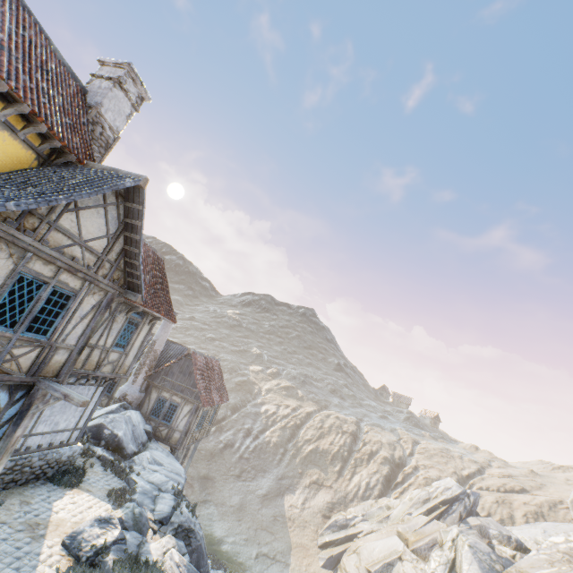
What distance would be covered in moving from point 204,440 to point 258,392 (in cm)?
1970

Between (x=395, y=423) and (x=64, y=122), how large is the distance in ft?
264

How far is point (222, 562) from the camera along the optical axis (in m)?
25.0

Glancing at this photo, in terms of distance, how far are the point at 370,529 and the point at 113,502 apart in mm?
31489

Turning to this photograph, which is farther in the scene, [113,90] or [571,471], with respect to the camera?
[571,471]

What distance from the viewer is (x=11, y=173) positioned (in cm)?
712

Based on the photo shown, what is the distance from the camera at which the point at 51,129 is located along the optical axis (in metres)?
7.37

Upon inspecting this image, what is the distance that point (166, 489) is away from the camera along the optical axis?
12.6 m

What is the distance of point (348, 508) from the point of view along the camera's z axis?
3606cm

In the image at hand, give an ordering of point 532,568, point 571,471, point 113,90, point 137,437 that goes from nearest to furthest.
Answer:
point 113,90, point 137,437, point 532,568, point 571,471

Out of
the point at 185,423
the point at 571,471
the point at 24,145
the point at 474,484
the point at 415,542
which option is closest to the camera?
the point at 24,145

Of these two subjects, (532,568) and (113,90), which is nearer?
(113,90)

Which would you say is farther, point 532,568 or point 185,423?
point 532,568

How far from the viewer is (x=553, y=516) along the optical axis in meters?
35.2

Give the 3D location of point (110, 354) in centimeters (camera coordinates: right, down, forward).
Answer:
(-698, 268, 1136)

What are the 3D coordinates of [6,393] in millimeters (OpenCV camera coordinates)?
(-6943, 2655, 7109)

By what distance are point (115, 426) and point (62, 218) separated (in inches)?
498

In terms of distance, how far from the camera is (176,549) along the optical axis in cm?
938

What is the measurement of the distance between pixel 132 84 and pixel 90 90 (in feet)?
4.94

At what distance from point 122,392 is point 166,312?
9497mm

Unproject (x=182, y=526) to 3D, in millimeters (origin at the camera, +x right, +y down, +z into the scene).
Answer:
(-3936, 9072, 10812)

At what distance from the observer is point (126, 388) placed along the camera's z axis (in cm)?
1917

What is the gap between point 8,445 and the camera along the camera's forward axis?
22.9 ft
